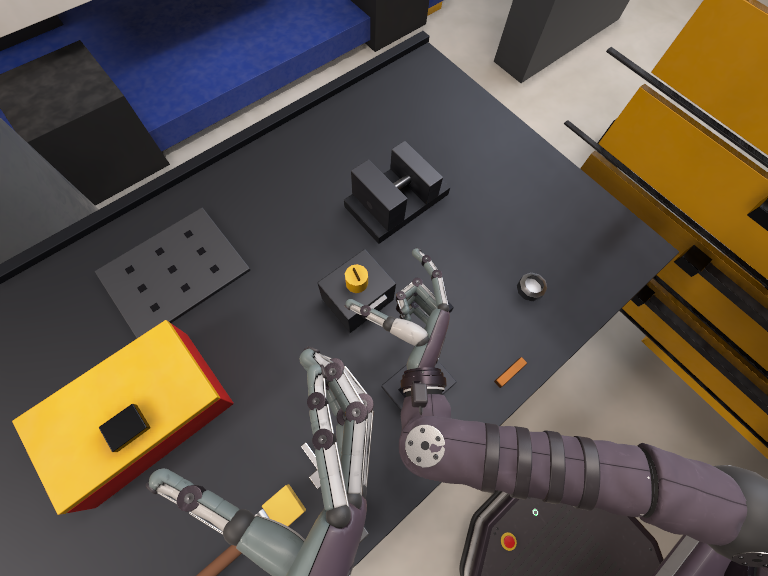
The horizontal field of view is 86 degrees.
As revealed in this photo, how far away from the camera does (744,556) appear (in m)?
0.432

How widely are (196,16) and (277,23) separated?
0.429 m

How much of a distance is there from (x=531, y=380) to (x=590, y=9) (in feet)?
7.606

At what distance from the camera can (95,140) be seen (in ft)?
5.589

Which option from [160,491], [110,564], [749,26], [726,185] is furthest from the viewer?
[726,185]

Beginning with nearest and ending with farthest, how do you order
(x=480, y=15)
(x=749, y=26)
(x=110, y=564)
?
1. (x=110, y=564)
2. (x=749, y=26)
3. (x=480, y=15)

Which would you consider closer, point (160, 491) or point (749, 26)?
point (160, 491)

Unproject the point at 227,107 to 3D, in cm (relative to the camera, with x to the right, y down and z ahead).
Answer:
(-78.0, -90.0, 205.9)

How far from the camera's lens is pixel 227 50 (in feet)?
6.878

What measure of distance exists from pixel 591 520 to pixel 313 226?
122.1 cm

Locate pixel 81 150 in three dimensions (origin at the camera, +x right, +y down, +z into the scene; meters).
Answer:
(-1.242, -0.565, 1.696)

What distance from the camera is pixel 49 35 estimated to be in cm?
209.0

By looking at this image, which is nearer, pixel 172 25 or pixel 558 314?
pixel 558 314

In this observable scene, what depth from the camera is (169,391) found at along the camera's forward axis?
71.0cm

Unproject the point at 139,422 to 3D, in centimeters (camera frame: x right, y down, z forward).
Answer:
(-39.9, 22.0, 67.4)

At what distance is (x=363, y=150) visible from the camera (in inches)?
41.18

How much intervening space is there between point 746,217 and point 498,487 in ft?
3.291

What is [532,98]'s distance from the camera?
7.524 ft

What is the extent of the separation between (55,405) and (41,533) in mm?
225

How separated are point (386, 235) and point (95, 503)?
732 millimetres

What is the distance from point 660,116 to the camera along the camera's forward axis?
40.11 inches

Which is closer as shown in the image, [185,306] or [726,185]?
[185,306]

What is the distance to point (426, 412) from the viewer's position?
1.796 feet
